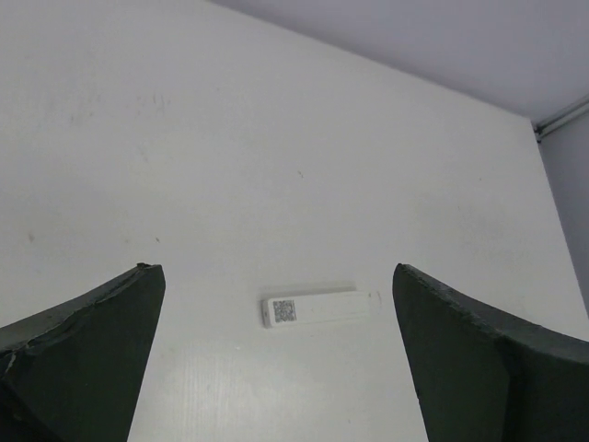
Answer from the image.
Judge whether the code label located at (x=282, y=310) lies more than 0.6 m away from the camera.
no
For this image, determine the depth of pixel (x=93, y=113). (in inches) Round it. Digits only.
20
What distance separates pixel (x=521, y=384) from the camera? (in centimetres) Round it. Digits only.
7
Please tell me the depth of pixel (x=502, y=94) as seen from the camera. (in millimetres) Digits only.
862
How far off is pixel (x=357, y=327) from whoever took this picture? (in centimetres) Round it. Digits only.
54
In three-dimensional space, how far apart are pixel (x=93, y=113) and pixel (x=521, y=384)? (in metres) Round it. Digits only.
0.55
